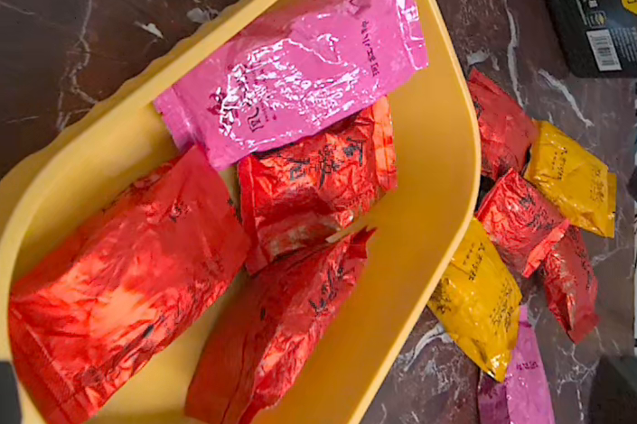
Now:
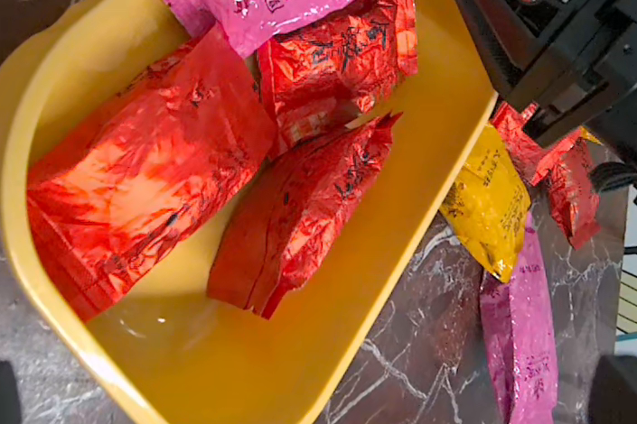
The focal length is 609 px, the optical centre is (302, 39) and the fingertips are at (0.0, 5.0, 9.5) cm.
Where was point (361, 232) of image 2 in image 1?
[338, 346]
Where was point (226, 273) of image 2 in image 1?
[203, 389]
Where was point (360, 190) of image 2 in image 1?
[334, 306]
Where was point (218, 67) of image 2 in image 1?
[196, 183]
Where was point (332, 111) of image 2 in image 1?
[311, 225]
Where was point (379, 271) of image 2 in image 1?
[356, 386]
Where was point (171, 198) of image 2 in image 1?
[147, 309]
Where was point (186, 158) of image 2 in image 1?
[163, 270]
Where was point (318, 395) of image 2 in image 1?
out of view
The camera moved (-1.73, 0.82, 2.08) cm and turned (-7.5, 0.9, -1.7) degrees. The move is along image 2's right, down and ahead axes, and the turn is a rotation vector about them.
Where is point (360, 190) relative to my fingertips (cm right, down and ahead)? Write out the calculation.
Match in image 1: (334, 306)
Lens distortion: small
Corrected for the turn = (334, 306) rotated by (7.5, -0.9, 1.7) degrees = (317, 216)
Shift in x = 317 - 360 = -43 px
Pixels from centre = 317 - 302 = 15 px
Depth = (focal length * move right - pixels from centre * move ahead) / shift = (609 * (-1.73) - 15 * 2.08) / (-43) = (-1053.57 - 31.2) / (-43) = -1084.77 / (-43) = 25.2 cm
Right of the camera: about 2.4 cm
Down from the camera: about 5.9 cm
Offset = (right, down, depth) - fingertips = (2.4, 5.9, 25.2) - (0.0, 5.0, 9.5) = (2.4, 0.9, 15.7) cm
Would the fingertips close on that exact spot? no
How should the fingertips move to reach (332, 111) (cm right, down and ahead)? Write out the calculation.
Match in image 1: (311, 225)
Lens distortion: small
Corrected for the turn = (311, 225) rotated by (7.5, -0.9, 1.7) degrees = (297, 141)
Shift in x = 297 - 332 = -35 px
Pixels from centre = 297 - 302 = -5 px
Depth = (focal length * move right - pixels from centre * move ahead) / shift = (609 * (-1.73) - (-5) * 2.08) / (-35) = (-1053.57 - (-10.4)) / (-35) = -1043.17 / (-35) = 29.8 cm
Right of the camera: about 1.5 cm
Down from the camera: about 3.3 cm
Offset = (right, down, depth) - fingertips = (1.5, 3.3, 29.8) - (0.0, 5.0, 9.5) = (1.5, -1.7, 20.3) cm
Would the fingertips close on that exact spot? no
